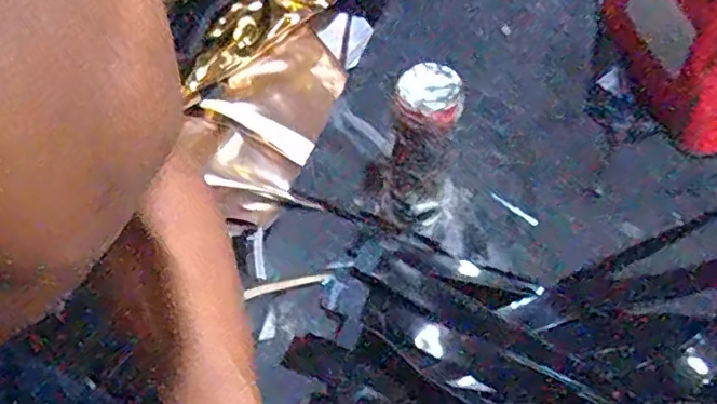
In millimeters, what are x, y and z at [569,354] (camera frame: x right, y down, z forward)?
(166, 121, 500)

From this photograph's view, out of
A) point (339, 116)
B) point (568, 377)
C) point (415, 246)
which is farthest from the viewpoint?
point (339, 116)

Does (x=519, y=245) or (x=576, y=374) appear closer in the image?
(x=576, y=374)

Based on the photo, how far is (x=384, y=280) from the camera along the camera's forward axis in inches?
21.22

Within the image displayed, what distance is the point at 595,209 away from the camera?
60.7cm

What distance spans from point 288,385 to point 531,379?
0.188 meters

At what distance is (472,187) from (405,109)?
0.521ft

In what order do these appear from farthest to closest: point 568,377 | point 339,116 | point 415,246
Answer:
point 339,116
point 415,246
point 568,377

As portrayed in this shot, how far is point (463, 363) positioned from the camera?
1.650ft

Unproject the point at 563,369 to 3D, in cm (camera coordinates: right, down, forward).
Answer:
(15.9, 13.1, 49.4)

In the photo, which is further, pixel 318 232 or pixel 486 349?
pixel 318 232

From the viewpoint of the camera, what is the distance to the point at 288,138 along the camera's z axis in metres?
0.622

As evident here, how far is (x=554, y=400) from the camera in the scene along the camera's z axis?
48.0cm

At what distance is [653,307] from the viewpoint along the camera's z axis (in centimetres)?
52.8

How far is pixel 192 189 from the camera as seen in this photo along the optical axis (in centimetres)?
36.3

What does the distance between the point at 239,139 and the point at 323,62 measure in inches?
5.74

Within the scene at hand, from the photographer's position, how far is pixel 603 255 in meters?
0.562

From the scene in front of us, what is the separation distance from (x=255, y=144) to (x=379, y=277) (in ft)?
0.602

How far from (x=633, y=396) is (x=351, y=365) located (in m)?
0.214

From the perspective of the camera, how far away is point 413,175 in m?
0.511

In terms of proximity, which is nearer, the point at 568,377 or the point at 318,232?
the point at 568,377

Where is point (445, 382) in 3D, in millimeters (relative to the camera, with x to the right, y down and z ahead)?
(68, 141, 495)

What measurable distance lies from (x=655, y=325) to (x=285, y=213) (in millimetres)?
328
